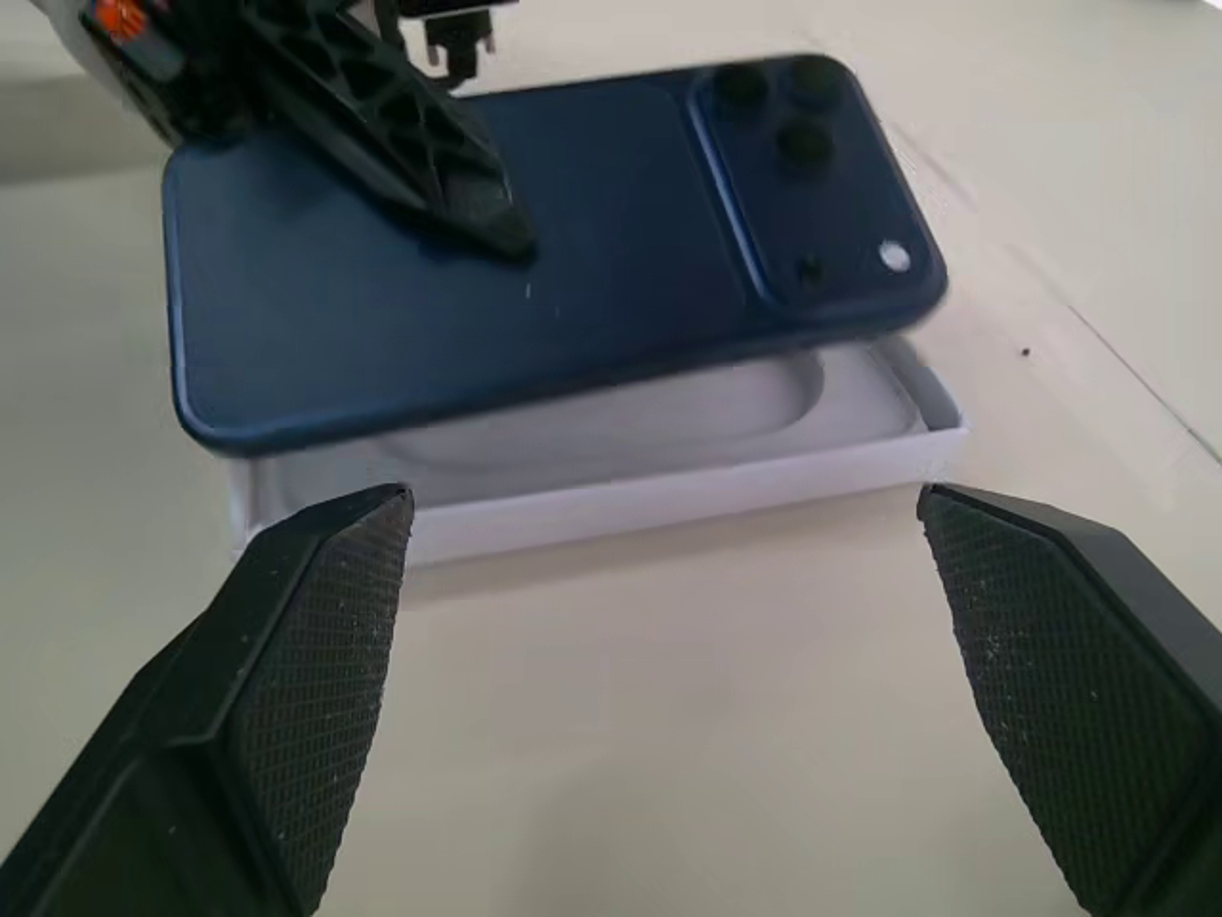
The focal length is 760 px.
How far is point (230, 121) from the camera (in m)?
0.16
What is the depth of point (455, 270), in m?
0.15
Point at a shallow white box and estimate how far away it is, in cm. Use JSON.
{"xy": [871, 419], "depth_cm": 23.6}
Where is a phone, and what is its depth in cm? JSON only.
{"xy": [728, 218], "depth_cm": 17.0}
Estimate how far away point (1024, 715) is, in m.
0.08
